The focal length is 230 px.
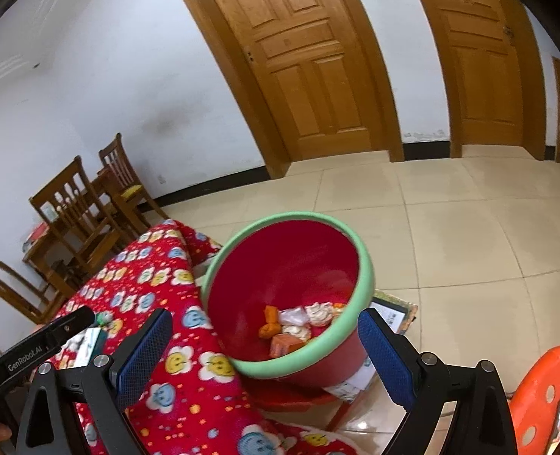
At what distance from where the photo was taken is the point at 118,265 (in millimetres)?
425

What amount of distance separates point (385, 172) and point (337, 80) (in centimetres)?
70.5

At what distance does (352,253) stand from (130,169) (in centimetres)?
187.4

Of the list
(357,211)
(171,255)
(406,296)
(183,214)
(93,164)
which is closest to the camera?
(171,255)

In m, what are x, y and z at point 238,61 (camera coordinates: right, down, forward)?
(-0.261, -1.135, 1.288)

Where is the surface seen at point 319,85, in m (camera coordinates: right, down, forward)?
(0.286, -0.984, 1.396)

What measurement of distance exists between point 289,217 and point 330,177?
1226 millimetres

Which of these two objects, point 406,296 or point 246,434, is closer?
point 246,434

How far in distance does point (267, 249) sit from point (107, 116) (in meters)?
2.36

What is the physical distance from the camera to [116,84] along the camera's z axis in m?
1.40

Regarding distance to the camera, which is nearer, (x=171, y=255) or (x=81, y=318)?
(x=81, y=318)

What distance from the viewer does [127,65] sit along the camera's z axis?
1267mm

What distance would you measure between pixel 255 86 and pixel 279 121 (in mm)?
340

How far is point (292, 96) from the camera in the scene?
150.6 centimetres

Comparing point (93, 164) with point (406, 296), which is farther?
point (93, 164)

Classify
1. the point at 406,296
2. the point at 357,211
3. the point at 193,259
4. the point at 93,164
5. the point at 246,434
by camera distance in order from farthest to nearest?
the point at 93,164, the point at 357,211, the point at 406,296, the point at 193,259, the point at 246,434

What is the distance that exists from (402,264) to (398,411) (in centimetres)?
54.6

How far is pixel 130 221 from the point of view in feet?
4.62

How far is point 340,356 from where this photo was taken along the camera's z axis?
0.27m

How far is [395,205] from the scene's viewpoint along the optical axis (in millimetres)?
1090

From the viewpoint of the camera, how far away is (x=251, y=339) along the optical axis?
0.39 metres

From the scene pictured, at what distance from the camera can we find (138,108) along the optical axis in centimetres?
154.7

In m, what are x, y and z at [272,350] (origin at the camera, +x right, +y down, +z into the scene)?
(-0.012, 0.233, 0.401)
